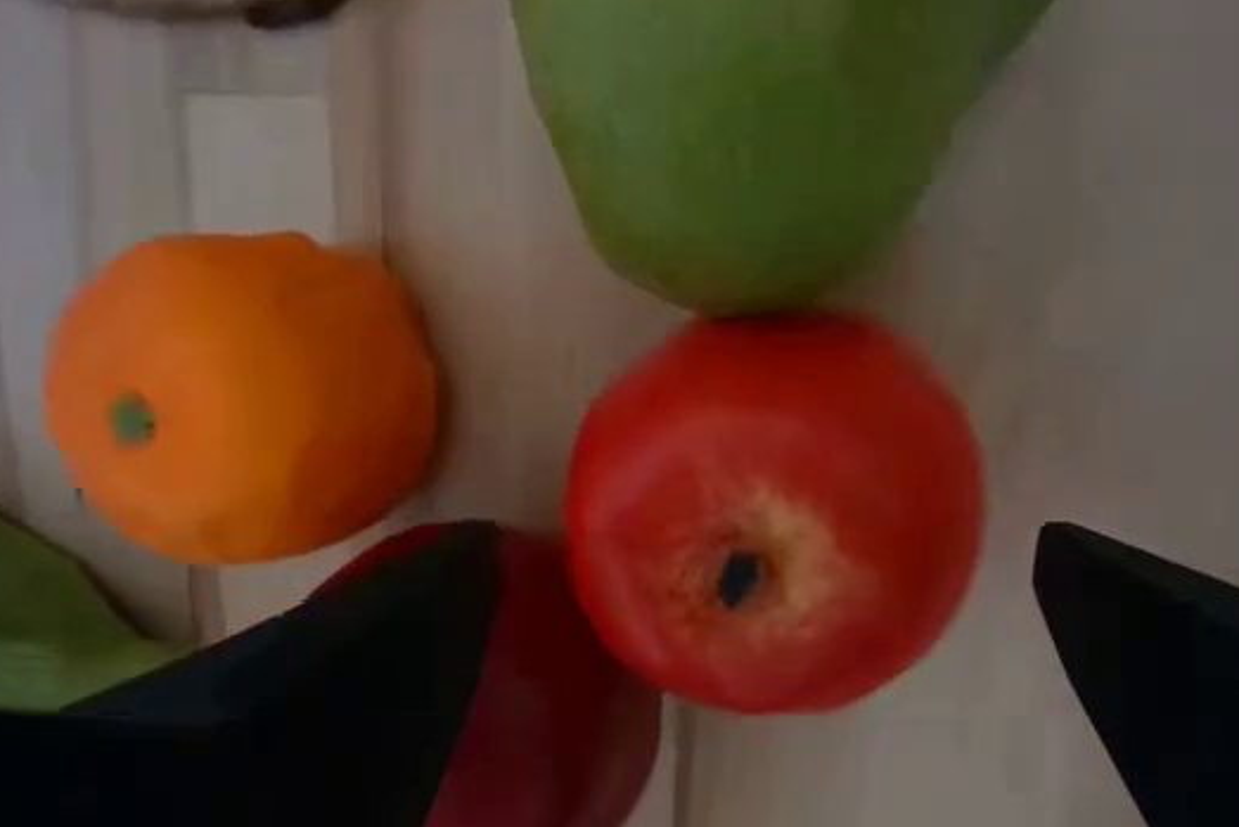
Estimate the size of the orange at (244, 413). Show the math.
Actual size ≈ 6.3 cm
Endpoints: (244, 235), (244, 562)
Size in the image = 562 - 235 = 327 px
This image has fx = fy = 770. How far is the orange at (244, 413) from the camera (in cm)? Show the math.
Depth = focal length × actual size / size in the image = 770 × 6.3 / 327 = 14.8 cm
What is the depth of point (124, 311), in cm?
13.9
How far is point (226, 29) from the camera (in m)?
0.181
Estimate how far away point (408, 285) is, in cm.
18.4
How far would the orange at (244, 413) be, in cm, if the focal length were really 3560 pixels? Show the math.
Depth = focal length × actual size / size in the image = 3560 × 6.3 / 327 = 68.6 cm
